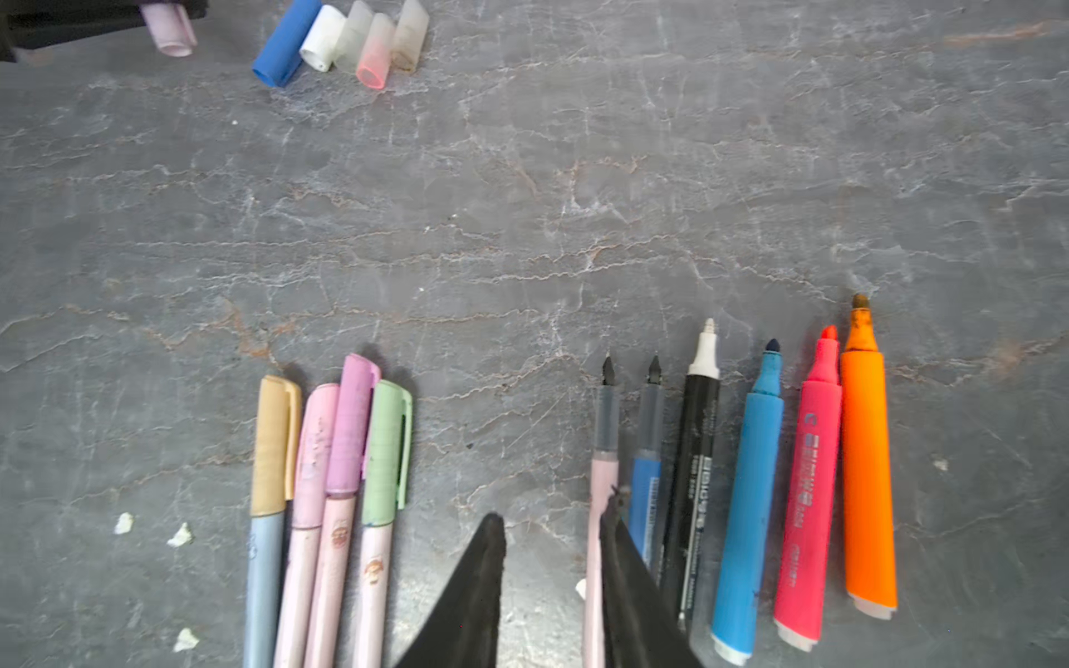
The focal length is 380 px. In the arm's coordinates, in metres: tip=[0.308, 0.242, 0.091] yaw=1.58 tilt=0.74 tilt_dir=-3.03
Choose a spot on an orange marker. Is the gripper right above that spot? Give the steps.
Orange marker: pixel (866, 453)
Going straight down, the gripper lands at: (560, 488)
Gap right in the image ≈ 0.126 m
Gap up in the image ≈ 0.014 m
Image right, in the arm's axes = (cos(yaw), sin(yaw)) = (cos(1.58), sin(1.58)) = (-0.009, 1.000)
Image up, in the arm's axes = (-sin(yaw), cos(yaw)) = (-1.000, -0.009)
Move = gap right × image right + gap up × image up = 0.126 × (-0.009, 1.000) + 0.014 × (-1.000, -0.009) = (-0.015, 0.126) m
New position = tip + move = (0.308, 0.242) + (-0.015, 0.126) = (0.293, 0.368) m
Length of the move = √((-0.015)² + 0.126²) = 0.127 m
Lined up (within 0.02 m)? 0.127 ≥ 0.02, so no
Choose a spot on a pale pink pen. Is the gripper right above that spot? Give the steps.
Pale pink pen: pixel (362, 374)
Going straight down, the gripper lands at: (560, 488)
Gap right in the image ≈ -0.091 m
Gap up in the image ≈ 0.048 m
Image right, in the arm's axes = (cos(yaw), sin(yaw)) = (cos(1.58), sin(1.58)) = (-0.009, 1.000)
Image up, in the arm's axes = (-sin(yaw), cos(yaw)) = (-1.000, -0.009)
Move = gap right × image right + gap up × image up = -0.091 × (-0.009, 1.000) + 0.048 × (-1.000, -0.009) = (-0.047, -0.091) m
New position = tip + move = (0.308, 0.242) + (-0.047, -0.091) = (0.261, 0.151) m
Length of the move = √((-0.047)² + (-0.091)²) = 0.102 m
Lined up (within 0.02 m)? 0.102 ≥ 0.02, so no
